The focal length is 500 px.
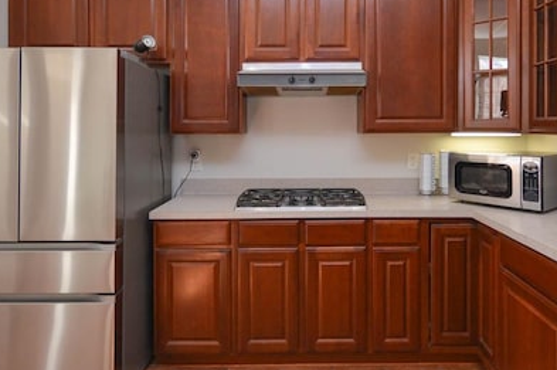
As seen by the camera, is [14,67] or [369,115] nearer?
[14,67]

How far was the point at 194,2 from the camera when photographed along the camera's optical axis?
3.05 meters

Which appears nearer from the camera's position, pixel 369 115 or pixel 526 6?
pixel 526 6

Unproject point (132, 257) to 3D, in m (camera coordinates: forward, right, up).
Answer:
(2.65, -0.73, -0.37)

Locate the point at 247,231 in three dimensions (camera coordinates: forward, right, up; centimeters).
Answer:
(280, -16, -26)

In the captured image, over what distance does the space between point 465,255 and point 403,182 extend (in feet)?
2.57

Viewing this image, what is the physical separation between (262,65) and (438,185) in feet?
4.57

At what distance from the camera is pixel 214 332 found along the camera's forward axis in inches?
112

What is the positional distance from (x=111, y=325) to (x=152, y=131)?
42.3 inches

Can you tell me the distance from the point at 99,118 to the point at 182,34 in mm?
912

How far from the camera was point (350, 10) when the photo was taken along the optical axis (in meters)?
2.99

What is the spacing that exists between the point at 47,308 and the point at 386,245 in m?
1.70

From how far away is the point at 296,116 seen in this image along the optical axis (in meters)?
3.39

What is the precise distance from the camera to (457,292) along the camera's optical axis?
2.74 m

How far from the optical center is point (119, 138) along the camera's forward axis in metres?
2.45

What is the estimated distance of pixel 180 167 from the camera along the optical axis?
3.45m

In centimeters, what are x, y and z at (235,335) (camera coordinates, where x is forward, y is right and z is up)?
(285, -23, -84)

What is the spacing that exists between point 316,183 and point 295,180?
0.48 ft

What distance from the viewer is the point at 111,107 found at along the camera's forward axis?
2419mm

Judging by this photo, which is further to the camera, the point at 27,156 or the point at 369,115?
the point at 369,115

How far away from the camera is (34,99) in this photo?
95.7 inches
